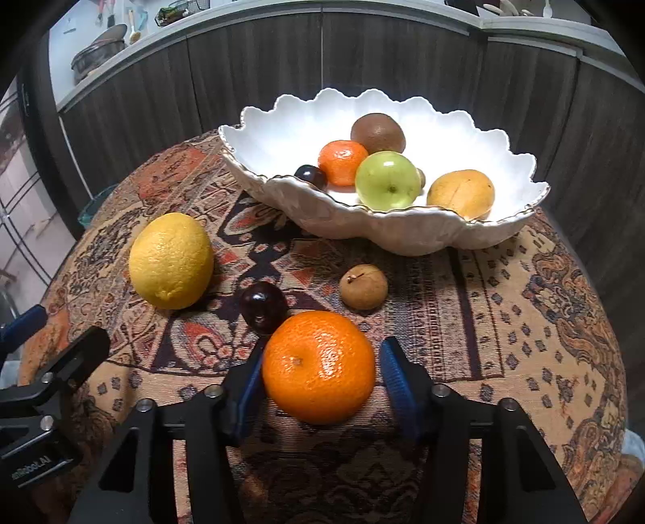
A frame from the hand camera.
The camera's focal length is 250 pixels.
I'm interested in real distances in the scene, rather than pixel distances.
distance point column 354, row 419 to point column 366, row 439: 11mm.
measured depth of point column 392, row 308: 141mm.
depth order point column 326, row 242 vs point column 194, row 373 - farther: Point column 326, row 242.
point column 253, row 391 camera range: 83mm.
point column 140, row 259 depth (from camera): 105mm.
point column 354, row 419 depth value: 102mm.
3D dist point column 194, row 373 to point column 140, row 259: 67mm.
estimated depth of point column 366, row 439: 95mm.
